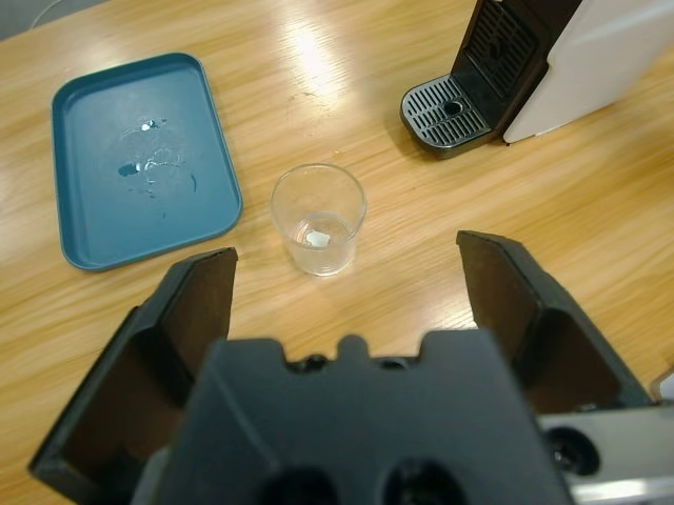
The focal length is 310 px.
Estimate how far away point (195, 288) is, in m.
0.090
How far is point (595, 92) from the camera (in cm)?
31.5
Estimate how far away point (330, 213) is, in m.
0.310
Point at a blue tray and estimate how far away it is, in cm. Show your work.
Pixel: (132, 159)
Opposite edges: (56, 184), (223, 134)
Size in pixels = sqrt((223 - 56)**2 + (184 - 134)**2) = 174 px
Real size ~ 17.2 cm
Depth = focal length * real size / size in pixels = 310 * 17.2 / 174 = 30.6 cm
